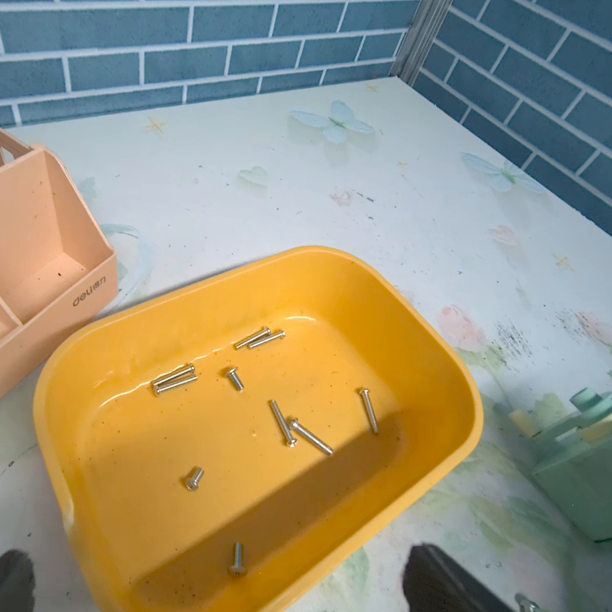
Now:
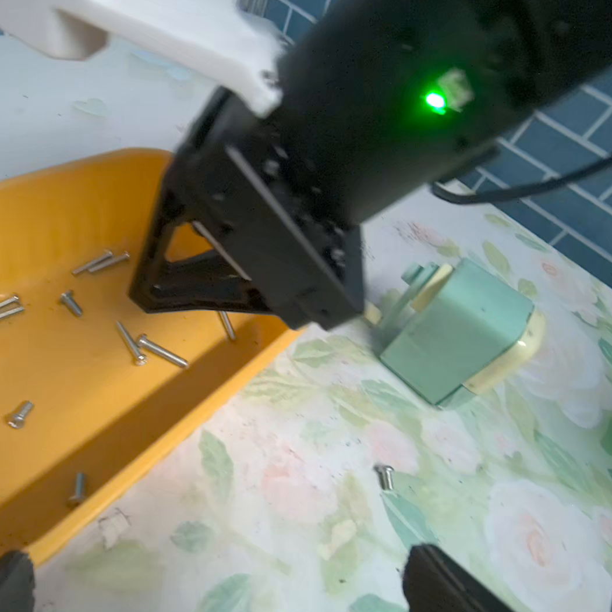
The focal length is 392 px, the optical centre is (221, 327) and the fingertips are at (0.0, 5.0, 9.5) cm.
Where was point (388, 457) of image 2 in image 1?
[532, 589]
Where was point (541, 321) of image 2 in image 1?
out of view
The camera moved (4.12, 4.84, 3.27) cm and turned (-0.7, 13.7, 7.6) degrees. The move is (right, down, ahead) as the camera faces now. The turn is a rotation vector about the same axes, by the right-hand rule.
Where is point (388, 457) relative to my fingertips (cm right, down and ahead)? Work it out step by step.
Match in image 1: (532, 589)
Lens distortion: small, but non-square pixels can throw off triangulation
Estimated depth: about 25.6 cm
Right of the camera: about 10.9 cm
Down from the camera: about 7.9 cm
From the fingertips = (right, down, depth) - fingertips = (10.9, 7.9, 25.6) - (0.0, 5.0, 9.5) = (10.9, 2.9, 16.1) cm
If I closed now, would that point be between the fingertips? no
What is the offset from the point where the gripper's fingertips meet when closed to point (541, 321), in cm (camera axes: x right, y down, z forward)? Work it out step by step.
Match in image 1: out of view, so can't triangulate
Estimated depth: about 24.5 cm
Right of the camera = (x - centre x) * depth / focal length = (541 - 221) * 24.5 / 392 = 20.0 cm
Down from the camera = (y - centre y) * depth / focal length = (321 - 327) * 24.5 / 392 = -0.4 cm
From the fingertips = (right, down, depth) - fingertips = (20.0, -0.4, 24.5) - (0.0, 5.0, 9.5) = (20.0, -5.4, 15.0) cm
If I closed now, would that point be between the fingertips? no
